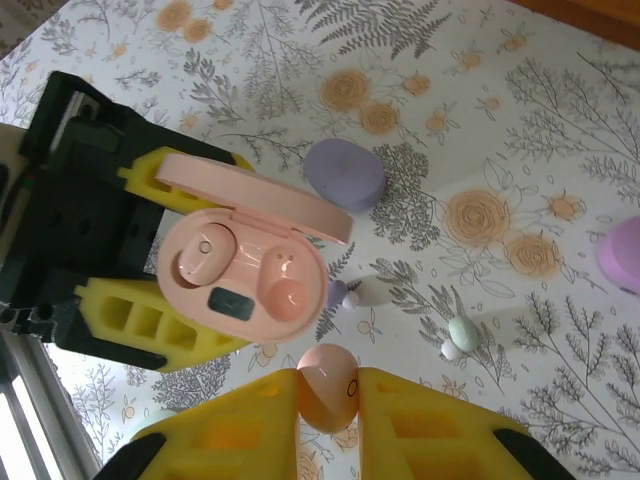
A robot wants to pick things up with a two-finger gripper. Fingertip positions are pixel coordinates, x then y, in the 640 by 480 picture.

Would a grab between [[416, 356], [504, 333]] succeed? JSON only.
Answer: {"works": true}

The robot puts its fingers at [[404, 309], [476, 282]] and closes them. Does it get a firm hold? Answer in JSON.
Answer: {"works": false, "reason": "misses"}

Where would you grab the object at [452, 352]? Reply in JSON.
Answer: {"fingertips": [[427, 350], [489, 328]]}

